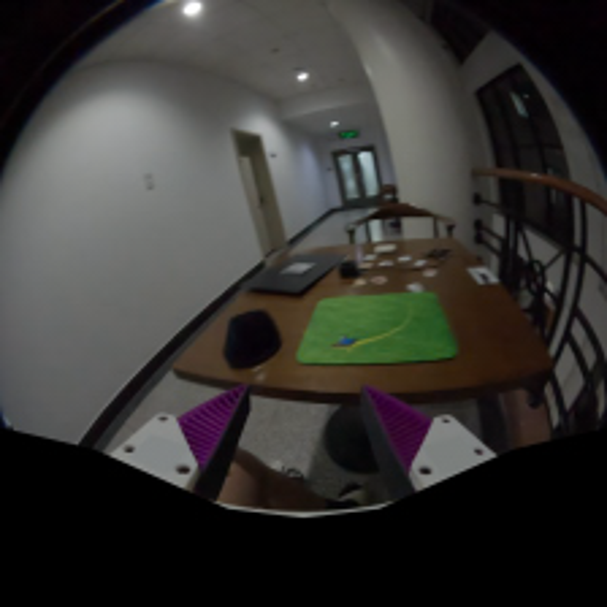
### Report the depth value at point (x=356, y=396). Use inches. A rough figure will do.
12

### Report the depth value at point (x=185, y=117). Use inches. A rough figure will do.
73

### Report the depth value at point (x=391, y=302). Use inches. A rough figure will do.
19

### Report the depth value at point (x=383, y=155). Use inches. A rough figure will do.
214

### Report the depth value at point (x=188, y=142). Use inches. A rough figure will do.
79

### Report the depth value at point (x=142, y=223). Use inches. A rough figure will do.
66

